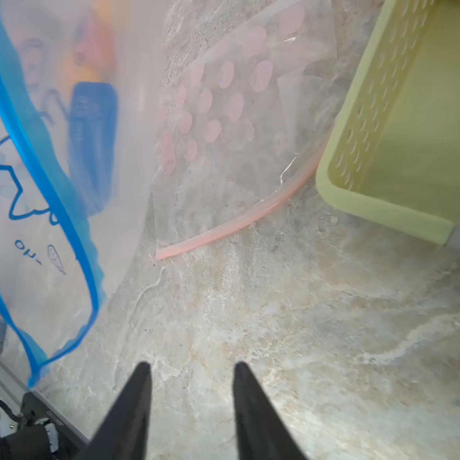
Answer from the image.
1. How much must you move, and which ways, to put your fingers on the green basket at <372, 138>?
Right 5.3 inches / up 2.3 inches / forward 5.6 inches
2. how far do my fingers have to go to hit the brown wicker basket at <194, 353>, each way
No brown wicker basket in this image
